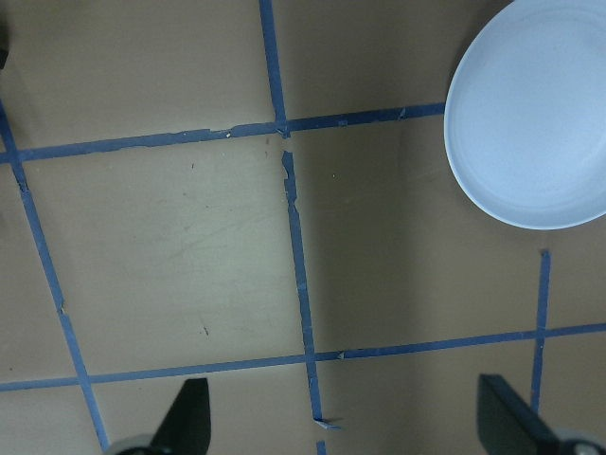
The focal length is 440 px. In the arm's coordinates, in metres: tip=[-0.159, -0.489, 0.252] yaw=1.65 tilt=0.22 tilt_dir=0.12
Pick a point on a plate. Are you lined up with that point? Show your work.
Plate: at (525, 116)
Going straight down, the gripper lands at: (315, 200)
Offset right in the image ≈ 0.184 m
Offset up in the image ≈ 0.075 m
Image right, in the arm's axes = (cos(yaw), sin(yaw)) = (cos(1.65), sin(1.65)) = (-0.079, 0.997)
Image up, in the arm's axes = (-sin(yaw), cos(yaw)) = (-0.997, -0.079)
Move = offset right · image right + offset up · image up = 0.184 · (-0.079, 0.997) + 0.075 · (-0.997, -0.079) = (-0.089, 0.178) m
Target = tip + move = (-0.159, -0.489) + (-0.089, 0.178) = (-0.248, -0.311) m
Distance to move = √((-0.089)² + 0.178²) = 0.199 m
Lined up (within 0.02 m)? 0.199 ≥ 0.02, so no
